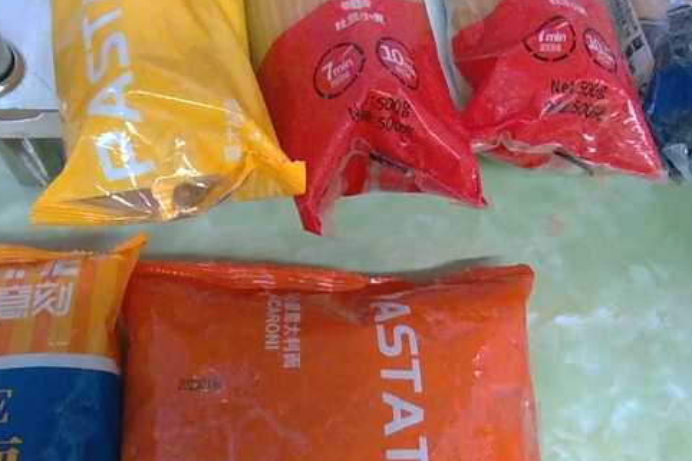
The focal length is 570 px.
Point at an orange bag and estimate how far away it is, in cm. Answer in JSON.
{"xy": [342, 437], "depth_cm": 19.7}
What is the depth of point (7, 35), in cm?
21.9
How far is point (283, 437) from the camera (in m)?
0.195
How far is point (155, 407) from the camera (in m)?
0.201
